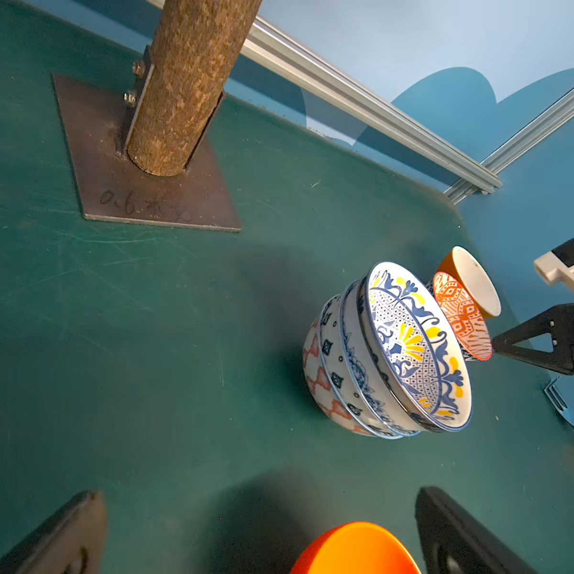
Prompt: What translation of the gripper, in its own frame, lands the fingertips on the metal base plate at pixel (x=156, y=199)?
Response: Left 9 centimeters, up 4 centimeters, forward 21 centimeters

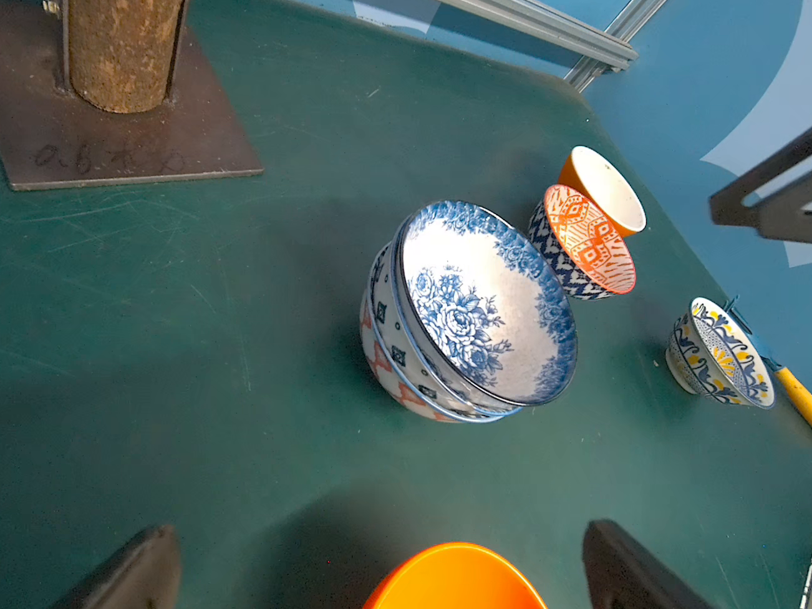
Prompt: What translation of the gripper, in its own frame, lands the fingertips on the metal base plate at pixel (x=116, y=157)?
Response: Left 15 centimeters, up 4 centimeters, forward 18 centimeters

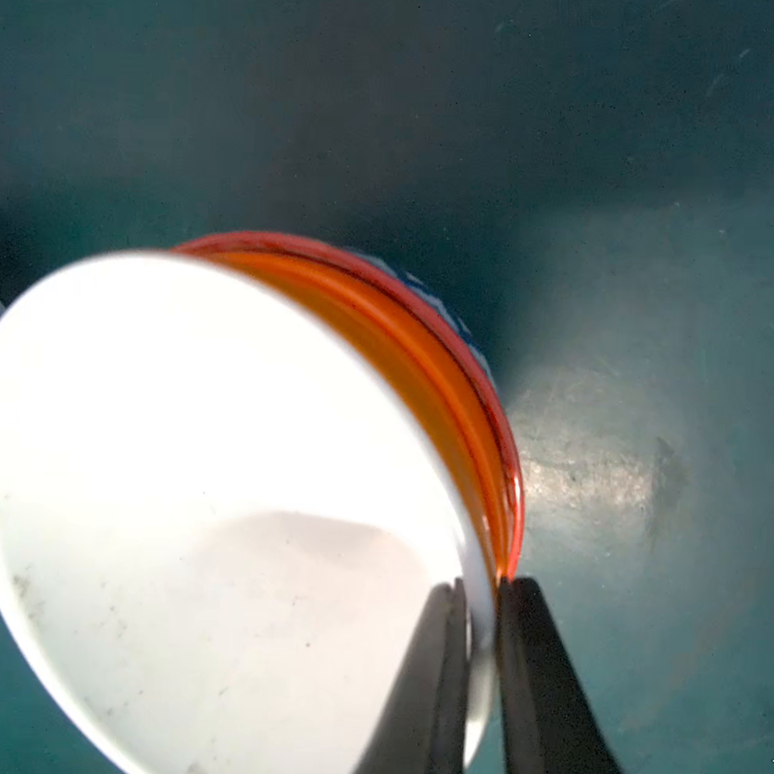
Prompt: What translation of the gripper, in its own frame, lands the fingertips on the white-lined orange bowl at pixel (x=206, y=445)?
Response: Left 7 centimeters, up 1 centimeter, forward 4 centimeters

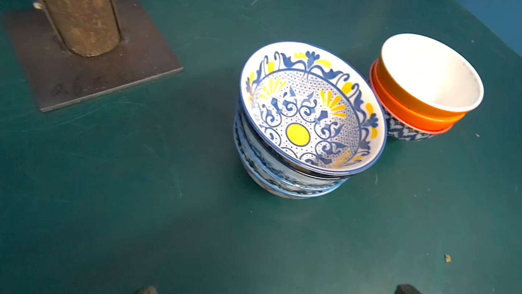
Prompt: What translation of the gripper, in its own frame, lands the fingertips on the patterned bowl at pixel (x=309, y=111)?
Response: Right 3 centimeters, up 1 centimeter, forward 16 centimeters

